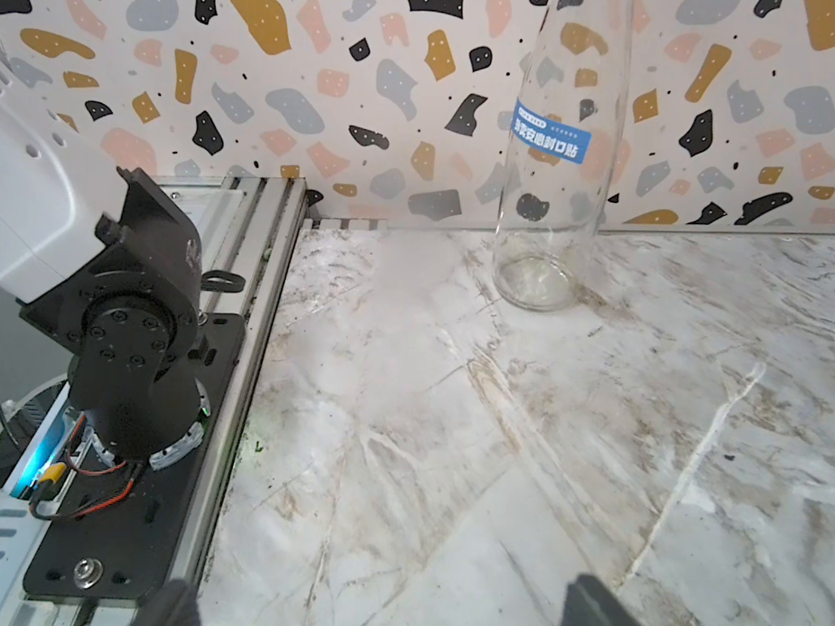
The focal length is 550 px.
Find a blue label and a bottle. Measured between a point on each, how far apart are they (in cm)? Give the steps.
Blue label: at (550, 131), depth: about 34.7 cm
Bottle: at (543, 233), depth: about 38.7 cm
Gap in the image plane: about 5.6 cm
Depth gap = 38.7 - 34.7 = 4.0 cm
Total distance = sqrt(gap in the image plane^2 + depth gap^2) = sqrt(5.6^2 + 4.0^2) = 6.9 cm
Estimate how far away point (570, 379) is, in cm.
38.5
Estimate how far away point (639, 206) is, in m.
0.59
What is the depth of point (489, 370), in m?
0.39
